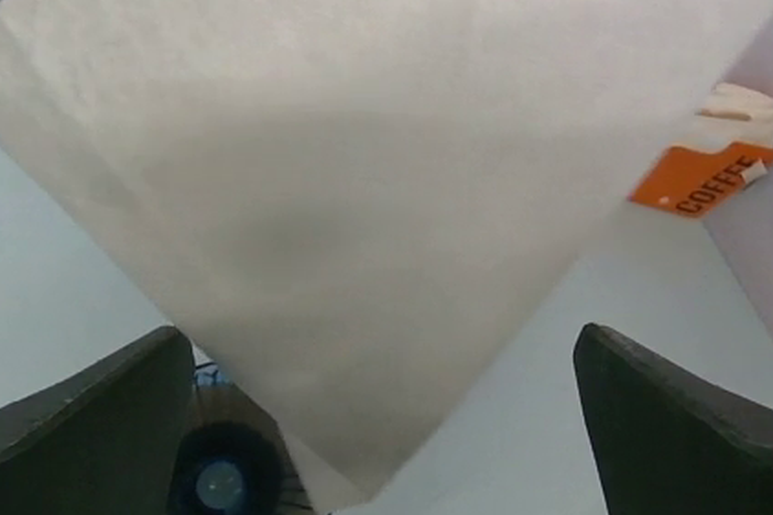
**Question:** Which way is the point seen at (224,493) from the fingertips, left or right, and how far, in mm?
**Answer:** Just about 84 mm to the left.

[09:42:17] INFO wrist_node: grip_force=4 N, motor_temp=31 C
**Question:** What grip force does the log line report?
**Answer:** 4 N

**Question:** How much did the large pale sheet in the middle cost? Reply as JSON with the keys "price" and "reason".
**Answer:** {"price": null, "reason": "The photo doesn't show what it cost, so I can't tell."}

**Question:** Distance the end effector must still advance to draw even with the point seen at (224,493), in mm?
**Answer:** It's 59 mm.

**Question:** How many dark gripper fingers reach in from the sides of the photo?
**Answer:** There are two dark gripper fingers.

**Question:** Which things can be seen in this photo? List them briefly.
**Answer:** Pale paper sheet, orange label, dark round object, gripper fingers

